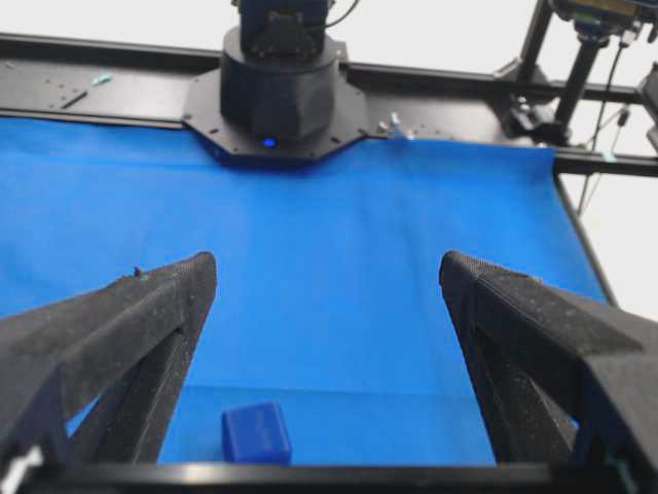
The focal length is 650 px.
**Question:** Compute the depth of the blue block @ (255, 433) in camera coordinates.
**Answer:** 0.354 m

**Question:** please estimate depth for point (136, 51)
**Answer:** 0.806 m

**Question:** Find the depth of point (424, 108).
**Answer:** 0.799 m

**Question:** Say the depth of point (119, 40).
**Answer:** 0.819 m

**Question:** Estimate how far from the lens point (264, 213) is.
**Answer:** 0.621 m

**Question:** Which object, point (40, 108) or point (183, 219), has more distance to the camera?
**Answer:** point (40, 108)

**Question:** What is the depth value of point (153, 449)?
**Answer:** 0.129 m

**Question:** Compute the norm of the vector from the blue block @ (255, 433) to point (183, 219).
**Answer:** 0.293 m

